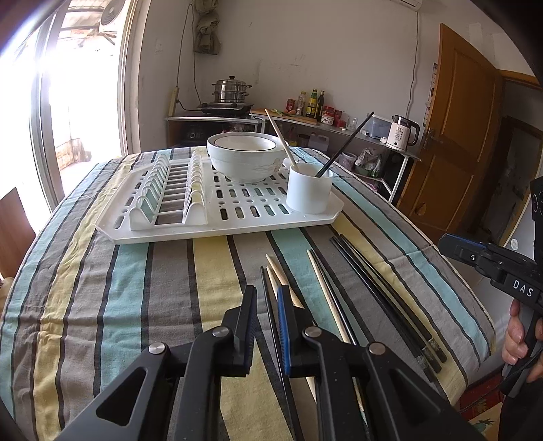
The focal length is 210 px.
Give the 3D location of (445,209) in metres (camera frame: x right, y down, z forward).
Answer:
(1.558, -0.249, 1.338)

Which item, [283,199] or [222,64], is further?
[222,64]

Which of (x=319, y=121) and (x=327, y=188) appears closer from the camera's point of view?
(x=327, y=188)

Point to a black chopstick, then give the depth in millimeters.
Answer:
[268,299], 202 millimeters

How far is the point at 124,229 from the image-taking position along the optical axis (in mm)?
233

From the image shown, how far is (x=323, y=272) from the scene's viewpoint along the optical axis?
235mm

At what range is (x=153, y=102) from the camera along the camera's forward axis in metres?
1.044

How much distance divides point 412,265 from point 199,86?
2.006 metres

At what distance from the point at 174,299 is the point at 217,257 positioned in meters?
0.072

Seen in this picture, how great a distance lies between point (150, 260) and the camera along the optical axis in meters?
0.217

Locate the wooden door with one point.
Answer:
(455, 142)

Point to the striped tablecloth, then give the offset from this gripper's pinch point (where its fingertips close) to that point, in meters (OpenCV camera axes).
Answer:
[136, 299], offset (-0.135, 0.028, 0.044)

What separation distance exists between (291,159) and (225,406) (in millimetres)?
325

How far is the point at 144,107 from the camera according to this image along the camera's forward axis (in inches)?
38.93

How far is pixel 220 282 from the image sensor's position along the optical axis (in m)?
0.210

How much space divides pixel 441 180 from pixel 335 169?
139.9 cm

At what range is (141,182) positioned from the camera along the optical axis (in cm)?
35.2

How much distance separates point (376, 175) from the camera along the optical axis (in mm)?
1526

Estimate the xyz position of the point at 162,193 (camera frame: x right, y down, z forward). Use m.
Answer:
(-0.184, -0.076, 0.322)

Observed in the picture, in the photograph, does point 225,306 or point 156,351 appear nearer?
point 156,351
